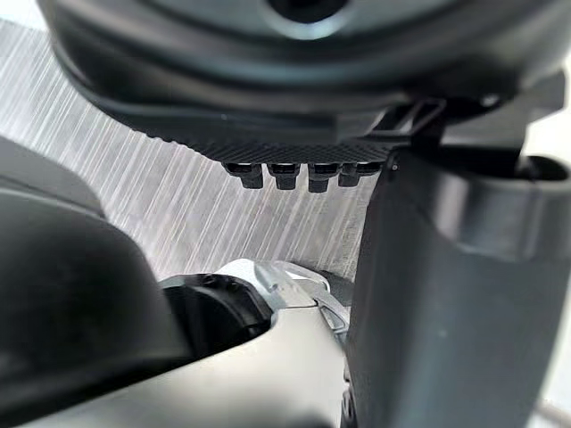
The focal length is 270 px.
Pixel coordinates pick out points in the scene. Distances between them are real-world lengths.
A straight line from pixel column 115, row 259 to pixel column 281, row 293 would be 5.1 inches long.
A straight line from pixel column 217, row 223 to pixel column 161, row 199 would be 6.5 inches long.
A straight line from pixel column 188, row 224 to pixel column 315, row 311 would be 22.6 inches long.
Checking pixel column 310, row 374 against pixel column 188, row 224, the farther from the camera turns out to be pixel column 188, row 224.
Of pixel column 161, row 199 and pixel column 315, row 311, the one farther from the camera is pixel column 161, row 199.
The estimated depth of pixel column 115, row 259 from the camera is 2.5 inches.
